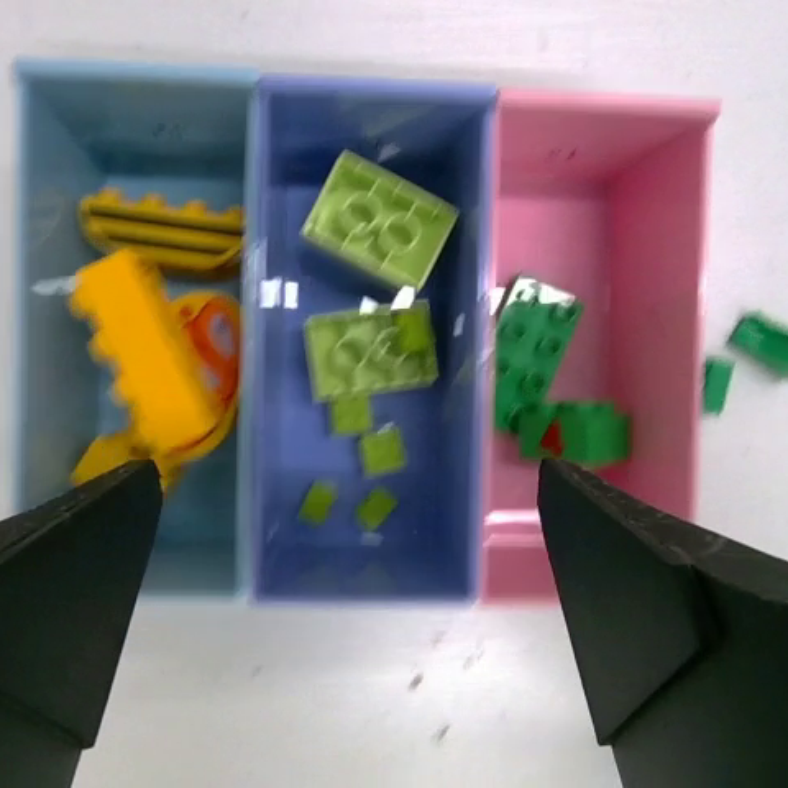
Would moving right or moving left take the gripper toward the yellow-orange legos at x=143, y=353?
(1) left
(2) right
1

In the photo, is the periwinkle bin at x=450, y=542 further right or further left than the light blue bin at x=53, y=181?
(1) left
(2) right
2

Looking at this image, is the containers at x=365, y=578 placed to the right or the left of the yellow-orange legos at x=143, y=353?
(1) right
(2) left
1

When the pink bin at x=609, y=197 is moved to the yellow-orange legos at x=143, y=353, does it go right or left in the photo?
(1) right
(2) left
2

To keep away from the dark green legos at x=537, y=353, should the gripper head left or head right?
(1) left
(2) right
1

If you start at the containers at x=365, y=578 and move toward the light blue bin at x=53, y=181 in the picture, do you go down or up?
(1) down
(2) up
2

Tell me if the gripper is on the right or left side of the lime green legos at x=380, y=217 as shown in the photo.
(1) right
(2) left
2

